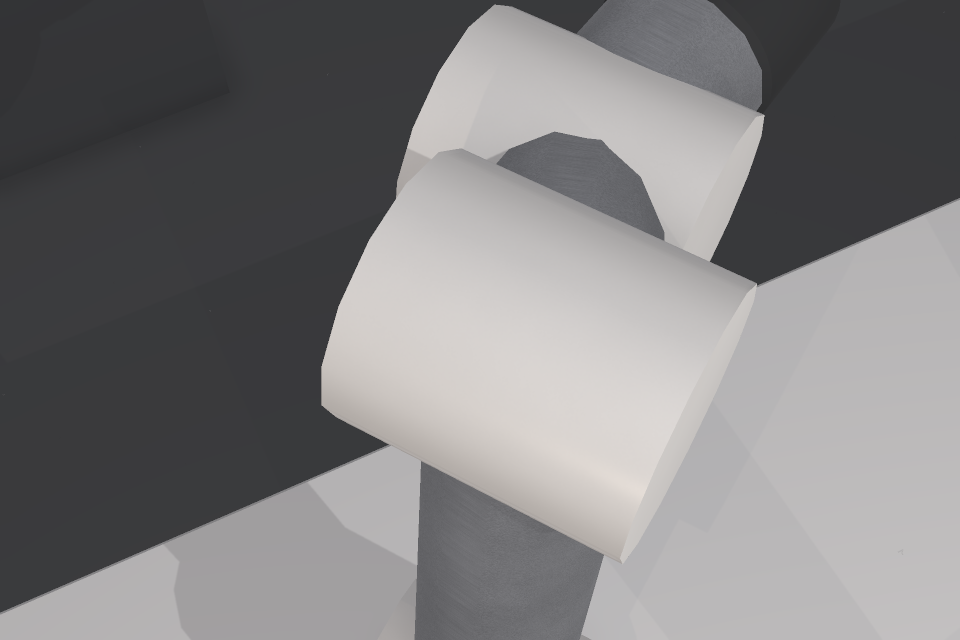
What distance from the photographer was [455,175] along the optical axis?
43.7 cm

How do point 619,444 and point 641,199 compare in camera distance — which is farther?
point 641,199

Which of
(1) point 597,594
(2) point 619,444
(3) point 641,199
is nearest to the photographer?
(2) point 619,444

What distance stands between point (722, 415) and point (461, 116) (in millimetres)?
474

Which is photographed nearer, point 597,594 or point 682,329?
point 682,329

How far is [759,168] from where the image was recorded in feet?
5.889

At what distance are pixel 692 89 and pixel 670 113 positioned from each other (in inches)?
0.78

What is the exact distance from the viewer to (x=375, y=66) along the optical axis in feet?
6.133

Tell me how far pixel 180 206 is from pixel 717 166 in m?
1.375

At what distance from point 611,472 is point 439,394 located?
0.174ft

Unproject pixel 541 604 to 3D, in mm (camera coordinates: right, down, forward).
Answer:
(22, 102, 535)

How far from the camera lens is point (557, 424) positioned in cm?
40.9

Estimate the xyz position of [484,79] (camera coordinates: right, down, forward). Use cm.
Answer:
(0.2, -8.0, 50.1)

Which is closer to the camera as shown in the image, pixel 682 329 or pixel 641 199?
pixel 682 329

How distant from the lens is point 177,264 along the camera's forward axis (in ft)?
5.746

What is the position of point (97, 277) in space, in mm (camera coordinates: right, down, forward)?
(-445, -49, 1746)

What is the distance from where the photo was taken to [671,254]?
0.433m

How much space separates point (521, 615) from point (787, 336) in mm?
460

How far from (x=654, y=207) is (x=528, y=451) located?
108 millimetres

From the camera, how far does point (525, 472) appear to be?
0.419 m

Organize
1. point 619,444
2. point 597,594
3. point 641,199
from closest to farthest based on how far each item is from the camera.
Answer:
point 619,444 < point 641,199 < point 597,594

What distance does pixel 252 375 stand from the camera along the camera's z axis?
168.8 centimetres

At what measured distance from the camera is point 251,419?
1664mm
